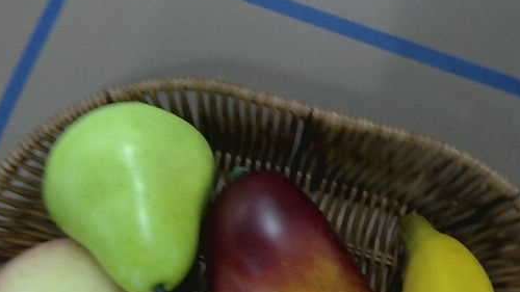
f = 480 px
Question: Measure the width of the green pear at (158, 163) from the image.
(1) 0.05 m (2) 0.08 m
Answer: 2

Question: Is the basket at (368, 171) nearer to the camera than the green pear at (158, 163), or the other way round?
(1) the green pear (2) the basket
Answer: 1

